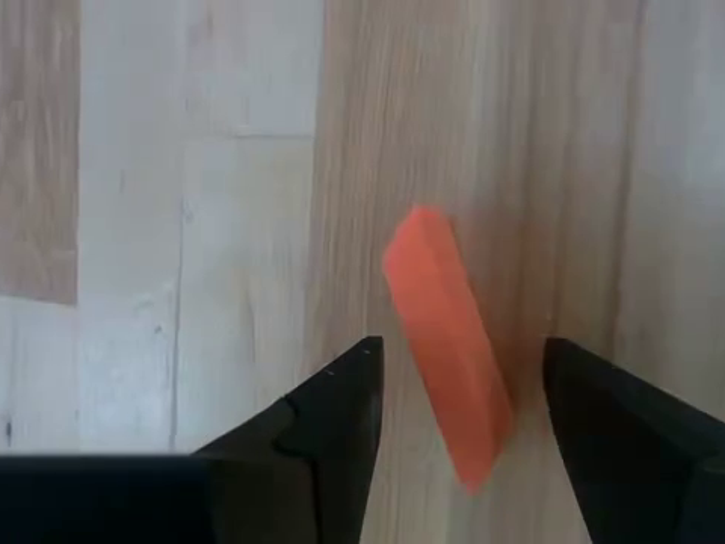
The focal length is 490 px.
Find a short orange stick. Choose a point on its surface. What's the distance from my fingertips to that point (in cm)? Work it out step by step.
Where the fingertips would meet: pixel (466, 358), depth ~ 10.9 cm
Short orange stick: pixel (449, 363), depth ~ 10.5 cm
Ahead = object depth - fingertip depth = 10.5 - 10.9 = -0.4 cm
Right of the fingertips ~ -0.4 cm
Down from the fingertips ~ 0.1 cm
Distance = sqrt(ahead**2 + right**2 + down**2) = sqrt((-0.4)**2 + (-0.4)**2 + 0.1**2) = 0.6 cm
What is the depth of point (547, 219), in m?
0.108
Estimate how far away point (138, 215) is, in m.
0.148
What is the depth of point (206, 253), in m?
0.140
